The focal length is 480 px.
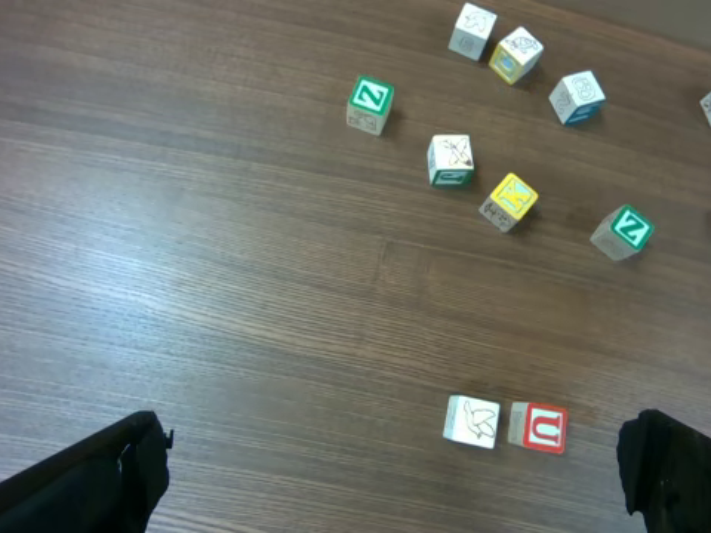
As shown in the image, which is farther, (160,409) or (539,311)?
(539,311)

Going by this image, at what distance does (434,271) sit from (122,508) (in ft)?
1.019

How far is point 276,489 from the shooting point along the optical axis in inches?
13.04

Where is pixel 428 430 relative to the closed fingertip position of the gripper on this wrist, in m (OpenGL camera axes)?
(0.045, -0.085, -0.250)

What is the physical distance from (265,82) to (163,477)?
378 millimetres

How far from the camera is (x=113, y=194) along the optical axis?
38.5 cm

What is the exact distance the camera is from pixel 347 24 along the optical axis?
0.439m

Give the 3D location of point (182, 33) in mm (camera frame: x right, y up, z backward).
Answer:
(-148, 202, -429)

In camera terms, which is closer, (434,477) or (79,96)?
(434,477)

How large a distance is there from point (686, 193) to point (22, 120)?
56.1 cm

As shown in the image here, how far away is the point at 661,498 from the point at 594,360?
0.311 metres

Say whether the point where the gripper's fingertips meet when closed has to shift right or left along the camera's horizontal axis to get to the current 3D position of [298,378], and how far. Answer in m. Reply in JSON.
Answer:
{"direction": "left", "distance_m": 0.048}

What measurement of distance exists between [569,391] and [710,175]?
0.250 m

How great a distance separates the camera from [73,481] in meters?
0.074

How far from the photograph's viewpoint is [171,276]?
369 millimetres

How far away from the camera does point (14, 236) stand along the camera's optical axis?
373mm

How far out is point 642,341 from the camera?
0.367m

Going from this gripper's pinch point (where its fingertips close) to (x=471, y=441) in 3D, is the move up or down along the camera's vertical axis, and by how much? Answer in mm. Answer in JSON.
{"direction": "down", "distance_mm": 86}

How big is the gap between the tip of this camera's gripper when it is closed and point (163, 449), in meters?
0.047

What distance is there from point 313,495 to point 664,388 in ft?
0.922

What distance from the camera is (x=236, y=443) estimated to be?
1.110ft

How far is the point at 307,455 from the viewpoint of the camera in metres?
0.337

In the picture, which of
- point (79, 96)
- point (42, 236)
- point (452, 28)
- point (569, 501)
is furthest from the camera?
point (452, 28)

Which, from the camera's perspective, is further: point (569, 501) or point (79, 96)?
point (79, 96)

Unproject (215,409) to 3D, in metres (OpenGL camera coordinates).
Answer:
(-0.097, -0.100, -0.344)

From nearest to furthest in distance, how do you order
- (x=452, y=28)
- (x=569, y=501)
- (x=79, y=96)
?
(x=569, y=501) < (x=79, y=96) < (x=452, y=28)

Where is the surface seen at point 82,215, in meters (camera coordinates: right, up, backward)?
(-0.204, 0.038, -0.380)
